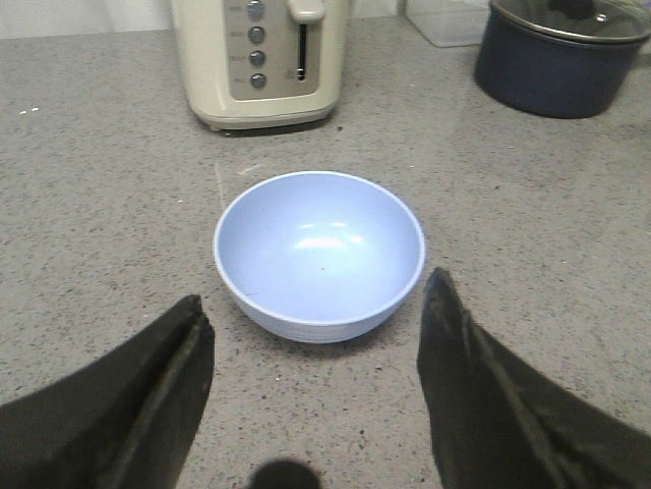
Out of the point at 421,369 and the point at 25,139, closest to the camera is the point at 421,369.
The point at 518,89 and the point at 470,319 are 495 mm apart.
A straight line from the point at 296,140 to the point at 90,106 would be 220 mm long.
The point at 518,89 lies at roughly 533 mm from the camera.
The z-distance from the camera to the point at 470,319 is 98 mm.
